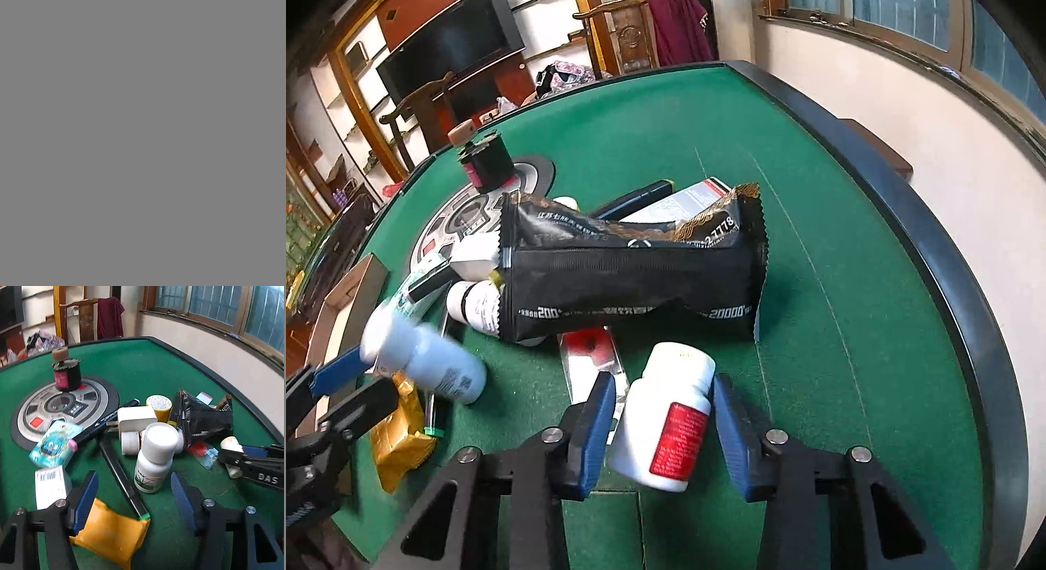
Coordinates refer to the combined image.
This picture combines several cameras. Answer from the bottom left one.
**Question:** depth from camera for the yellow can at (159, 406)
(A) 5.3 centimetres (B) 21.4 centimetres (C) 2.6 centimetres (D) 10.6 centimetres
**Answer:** B

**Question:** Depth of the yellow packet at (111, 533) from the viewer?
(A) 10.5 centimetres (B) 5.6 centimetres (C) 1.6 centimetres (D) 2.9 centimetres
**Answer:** A

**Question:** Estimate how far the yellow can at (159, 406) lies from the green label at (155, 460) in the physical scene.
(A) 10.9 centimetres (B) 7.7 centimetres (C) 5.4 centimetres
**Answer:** A

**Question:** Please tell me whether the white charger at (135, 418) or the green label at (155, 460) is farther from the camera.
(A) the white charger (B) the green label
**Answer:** A

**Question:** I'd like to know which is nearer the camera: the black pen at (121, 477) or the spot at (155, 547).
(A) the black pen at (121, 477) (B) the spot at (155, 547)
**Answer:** B

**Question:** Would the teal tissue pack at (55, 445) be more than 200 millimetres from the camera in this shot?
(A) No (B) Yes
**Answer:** A

